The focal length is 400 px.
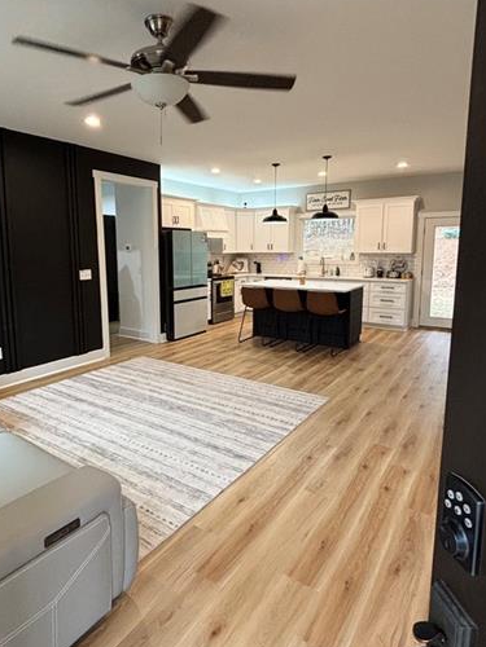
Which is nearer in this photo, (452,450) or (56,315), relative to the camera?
(452,450)

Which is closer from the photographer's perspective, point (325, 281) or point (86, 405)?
point (86, 405)

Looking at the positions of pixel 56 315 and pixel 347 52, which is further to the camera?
pixel 56 315

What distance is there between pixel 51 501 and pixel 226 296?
19.7 ft

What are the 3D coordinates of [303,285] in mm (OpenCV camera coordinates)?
(806, -543, 5439)

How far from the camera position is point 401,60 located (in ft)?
8.18

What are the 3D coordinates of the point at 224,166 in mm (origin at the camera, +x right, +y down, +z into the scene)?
(-284, -2328, 5664)

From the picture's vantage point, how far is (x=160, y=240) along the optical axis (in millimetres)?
5700

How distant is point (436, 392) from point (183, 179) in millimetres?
5257

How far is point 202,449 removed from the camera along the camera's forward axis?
2.86 meters

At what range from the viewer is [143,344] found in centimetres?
579

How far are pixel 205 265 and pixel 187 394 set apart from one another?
3.03 meters

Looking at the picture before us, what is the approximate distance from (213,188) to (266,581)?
7.36 meters

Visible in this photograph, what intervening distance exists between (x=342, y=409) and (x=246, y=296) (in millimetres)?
2279

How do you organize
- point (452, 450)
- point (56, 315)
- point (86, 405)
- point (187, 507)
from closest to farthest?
point (452, 450), point (187, 507), point (86, 405), point (56, 315)

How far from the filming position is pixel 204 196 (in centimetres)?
793

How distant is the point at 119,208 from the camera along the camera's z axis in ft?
19.1

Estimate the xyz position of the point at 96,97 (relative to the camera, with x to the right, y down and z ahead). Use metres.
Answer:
(-0.89, -1.37, 2.24)

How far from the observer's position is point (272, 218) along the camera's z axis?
21.5ft

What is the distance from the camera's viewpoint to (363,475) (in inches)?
103

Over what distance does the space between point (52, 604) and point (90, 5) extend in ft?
8.33

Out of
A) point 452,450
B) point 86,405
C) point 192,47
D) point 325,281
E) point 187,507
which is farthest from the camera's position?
point 325,281

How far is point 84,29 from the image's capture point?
2.01 meters
